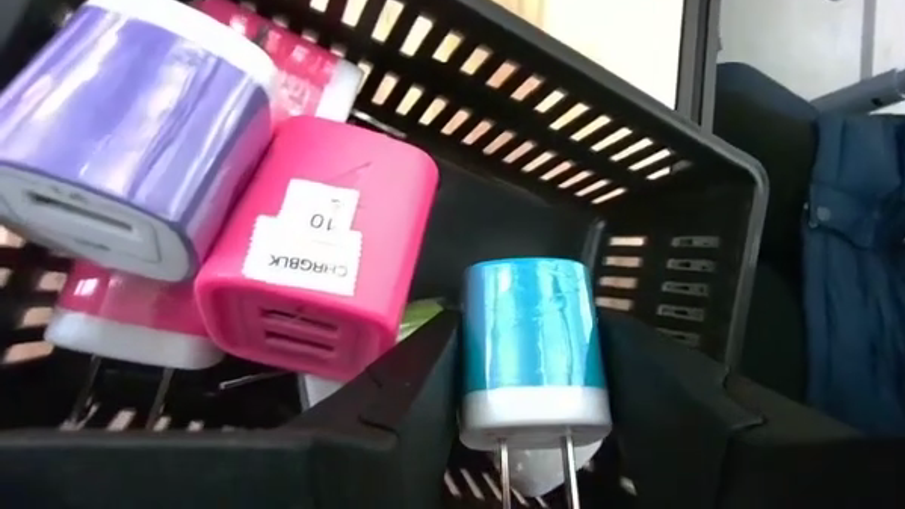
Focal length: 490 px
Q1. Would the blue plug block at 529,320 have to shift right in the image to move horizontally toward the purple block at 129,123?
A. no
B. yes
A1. A

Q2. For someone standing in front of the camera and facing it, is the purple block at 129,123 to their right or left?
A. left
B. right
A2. B

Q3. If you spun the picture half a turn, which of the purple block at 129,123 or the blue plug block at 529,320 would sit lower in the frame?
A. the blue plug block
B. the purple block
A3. B

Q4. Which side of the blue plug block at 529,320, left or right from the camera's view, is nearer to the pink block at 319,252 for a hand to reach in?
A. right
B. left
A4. B

